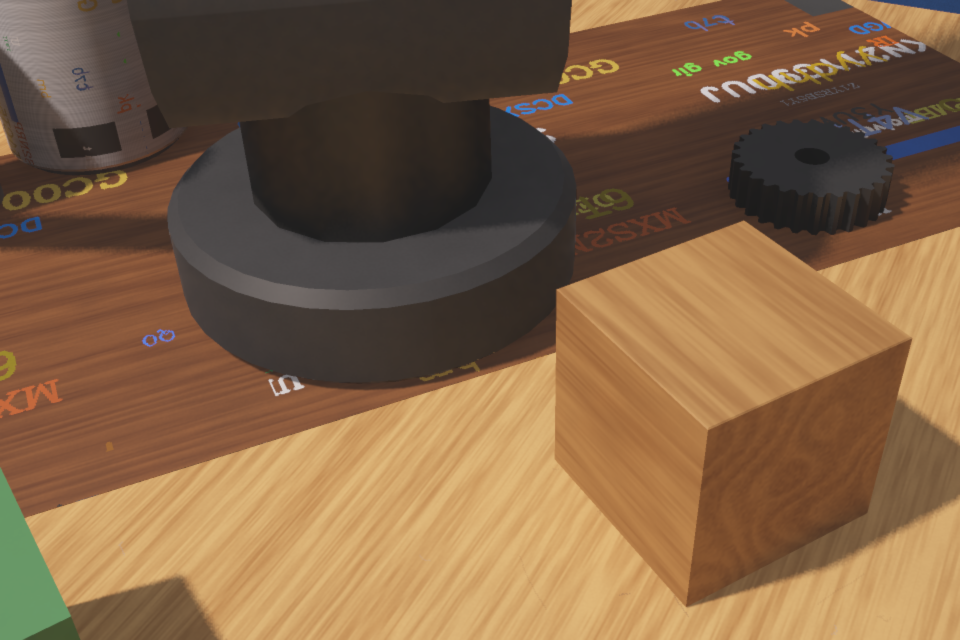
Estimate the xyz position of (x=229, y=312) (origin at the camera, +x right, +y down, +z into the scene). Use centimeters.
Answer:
(-7.5, -0.2, 33.5)

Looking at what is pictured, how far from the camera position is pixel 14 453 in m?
0.320

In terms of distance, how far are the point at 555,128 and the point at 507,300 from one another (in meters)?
0.150

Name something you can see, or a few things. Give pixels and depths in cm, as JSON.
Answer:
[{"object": "cube", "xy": [722, 404], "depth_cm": 24.0}]

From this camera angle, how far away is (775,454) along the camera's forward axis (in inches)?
9.98

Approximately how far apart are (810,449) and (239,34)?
0.172m

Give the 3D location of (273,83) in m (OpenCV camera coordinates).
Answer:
(-0.054, -0.062, 0.295)

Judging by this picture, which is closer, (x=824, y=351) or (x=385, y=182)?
(x=824, y=351)

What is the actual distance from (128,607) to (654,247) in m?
0.211

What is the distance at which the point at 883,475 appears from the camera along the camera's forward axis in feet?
0.994

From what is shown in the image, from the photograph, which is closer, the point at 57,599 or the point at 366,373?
the point at 57,599

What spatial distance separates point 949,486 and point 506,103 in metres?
0.257

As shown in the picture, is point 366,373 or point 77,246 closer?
point 366,373

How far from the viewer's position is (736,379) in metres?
0.247

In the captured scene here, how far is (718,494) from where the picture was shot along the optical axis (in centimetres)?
25.0

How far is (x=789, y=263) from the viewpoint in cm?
28.1

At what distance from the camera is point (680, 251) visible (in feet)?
0.941

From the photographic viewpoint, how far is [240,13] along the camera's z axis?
277mm
